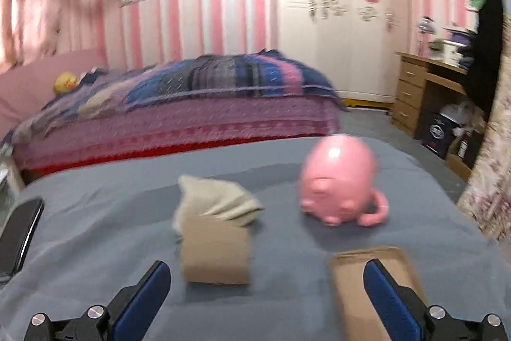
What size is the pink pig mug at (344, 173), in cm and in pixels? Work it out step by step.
Actual size ≈ 8.8 cm
Opposite edges: (344, 134), (344, 222)
Apparent size = 222 − 134 = 88 px
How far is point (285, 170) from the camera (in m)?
0.30
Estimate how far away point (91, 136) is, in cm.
95.9
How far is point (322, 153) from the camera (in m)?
0.23
